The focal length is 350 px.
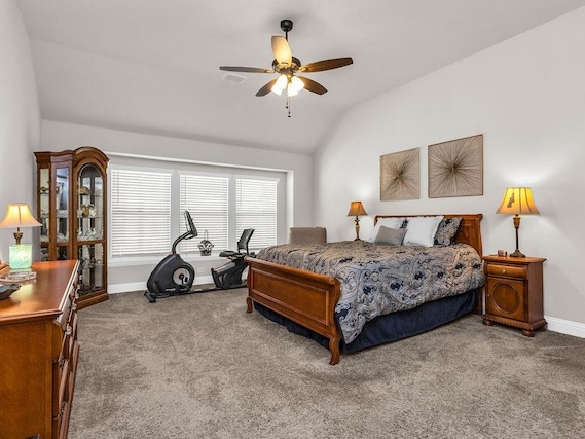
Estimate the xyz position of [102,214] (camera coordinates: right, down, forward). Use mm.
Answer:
(-2659, -72, 4892)

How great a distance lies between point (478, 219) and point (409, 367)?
2.27 meters

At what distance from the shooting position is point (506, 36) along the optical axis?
12.5 feet

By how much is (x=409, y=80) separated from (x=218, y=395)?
462 cm

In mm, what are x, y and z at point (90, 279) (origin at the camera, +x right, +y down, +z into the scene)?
(-2738, 811, 4756)

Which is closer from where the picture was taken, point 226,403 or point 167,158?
point 226,403

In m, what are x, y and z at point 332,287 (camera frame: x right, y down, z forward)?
(0.32, 0.54, 2.77)

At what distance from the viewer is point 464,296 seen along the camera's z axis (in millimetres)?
3853

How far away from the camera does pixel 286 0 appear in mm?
3137

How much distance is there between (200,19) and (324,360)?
3371mm

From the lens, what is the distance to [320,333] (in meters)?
2.91

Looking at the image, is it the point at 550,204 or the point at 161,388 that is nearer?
the point at 161,388

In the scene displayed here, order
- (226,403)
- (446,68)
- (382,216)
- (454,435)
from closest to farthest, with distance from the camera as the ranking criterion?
1. (454,435)
2. (226,403)
3. (446,68)
4. (382,216)

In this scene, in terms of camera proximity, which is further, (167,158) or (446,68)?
(167,158)

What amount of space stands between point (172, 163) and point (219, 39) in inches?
103

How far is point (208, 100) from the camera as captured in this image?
5.21m

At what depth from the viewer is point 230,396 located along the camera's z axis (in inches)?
88.1

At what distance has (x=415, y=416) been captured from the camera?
6.57 feet

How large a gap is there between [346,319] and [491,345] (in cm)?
145

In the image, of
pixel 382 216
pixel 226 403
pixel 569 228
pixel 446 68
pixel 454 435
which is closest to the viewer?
pixel 454 435

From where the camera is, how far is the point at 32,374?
131 centimetres

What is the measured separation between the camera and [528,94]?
12.2ft

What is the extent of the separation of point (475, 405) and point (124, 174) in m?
5.38
